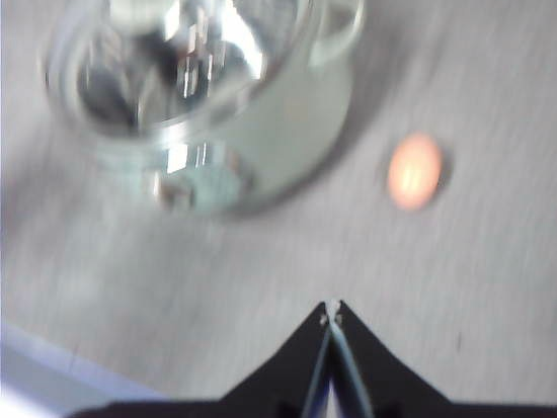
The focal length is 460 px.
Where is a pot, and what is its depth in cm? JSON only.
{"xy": [272, 114], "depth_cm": 33.4}
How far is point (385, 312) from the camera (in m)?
0.369
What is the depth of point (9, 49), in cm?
66.5
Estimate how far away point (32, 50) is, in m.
0.648
